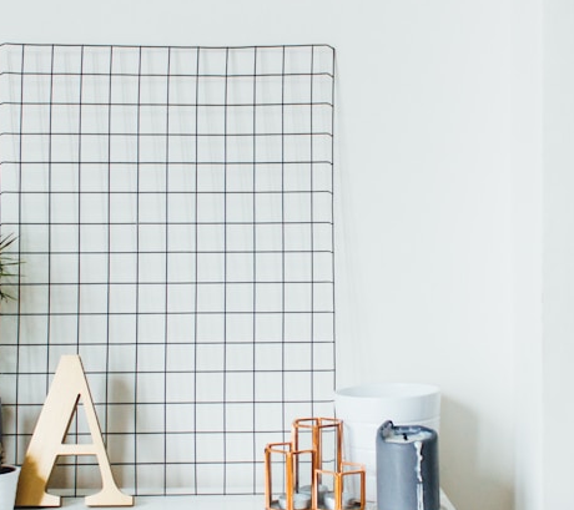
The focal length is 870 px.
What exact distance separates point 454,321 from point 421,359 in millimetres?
103

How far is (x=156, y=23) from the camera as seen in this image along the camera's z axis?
1747 mm

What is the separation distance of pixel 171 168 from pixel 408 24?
22.1 inches

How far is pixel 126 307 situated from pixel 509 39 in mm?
944

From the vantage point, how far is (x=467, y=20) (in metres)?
1.74

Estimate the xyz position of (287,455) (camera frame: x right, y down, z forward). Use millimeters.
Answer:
(1, 354, 1529)

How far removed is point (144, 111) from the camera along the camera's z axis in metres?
1.75

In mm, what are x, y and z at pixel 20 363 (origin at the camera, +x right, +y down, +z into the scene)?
(-529, 215, 1732)

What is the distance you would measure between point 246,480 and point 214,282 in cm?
40

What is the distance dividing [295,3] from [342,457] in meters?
0.90

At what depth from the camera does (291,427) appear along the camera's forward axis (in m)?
1.73

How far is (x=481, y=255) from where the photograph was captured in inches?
68.5

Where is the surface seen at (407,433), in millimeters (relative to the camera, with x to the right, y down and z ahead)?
(206, 306, 1484)

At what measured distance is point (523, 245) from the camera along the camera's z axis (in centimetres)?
165

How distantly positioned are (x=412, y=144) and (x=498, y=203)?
0.70 feet

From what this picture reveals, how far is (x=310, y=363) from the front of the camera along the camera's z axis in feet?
5.69

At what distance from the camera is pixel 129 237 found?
174 cm

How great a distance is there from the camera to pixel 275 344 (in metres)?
1.73
